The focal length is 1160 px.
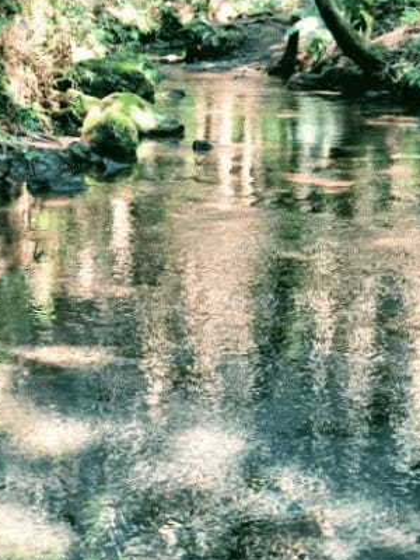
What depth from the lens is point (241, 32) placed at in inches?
1168

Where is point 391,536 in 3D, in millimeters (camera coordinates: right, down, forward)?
(712, 1007, 4602)

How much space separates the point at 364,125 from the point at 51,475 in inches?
492

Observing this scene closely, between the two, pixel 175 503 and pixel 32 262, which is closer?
pixel 175 503

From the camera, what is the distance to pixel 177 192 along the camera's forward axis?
11.9 meters

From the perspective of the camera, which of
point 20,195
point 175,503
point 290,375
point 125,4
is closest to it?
point 175,503

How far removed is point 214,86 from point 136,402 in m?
17.2

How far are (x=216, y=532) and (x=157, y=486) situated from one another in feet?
1.71

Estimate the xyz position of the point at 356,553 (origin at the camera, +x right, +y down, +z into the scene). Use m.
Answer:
(0.56, 1.04, 4.48)

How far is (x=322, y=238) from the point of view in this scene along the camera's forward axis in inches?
389

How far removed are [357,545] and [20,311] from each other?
3.85 meters

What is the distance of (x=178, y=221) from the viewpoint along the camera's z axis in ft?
34.6

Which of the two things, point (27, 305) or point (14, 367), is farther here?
point (27, 305)

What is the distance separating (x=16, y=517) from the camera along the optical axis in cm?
481

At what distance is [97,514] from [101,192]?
7.62m

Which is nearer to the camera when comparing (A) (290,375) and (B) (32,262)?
(A) (290,375)

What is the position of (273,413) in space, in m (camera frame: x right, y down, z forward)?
(0.33, 0.68, 5.97)

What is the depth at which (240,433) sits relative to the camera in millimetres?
5719

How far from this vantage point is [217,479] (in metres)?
5.18

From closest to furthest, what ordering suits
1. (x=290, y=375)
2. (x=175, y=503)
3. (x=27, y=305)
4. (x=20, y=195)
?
1. (x=175, y=503)
2. (x=290, y=375)
3. (x=27, y=305)
4. (x=20, y=195)

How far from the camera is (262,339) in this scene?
721 cm

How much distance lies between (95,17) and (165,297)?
16.1 meters

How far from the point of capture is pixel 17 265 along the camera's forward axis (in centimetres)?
915
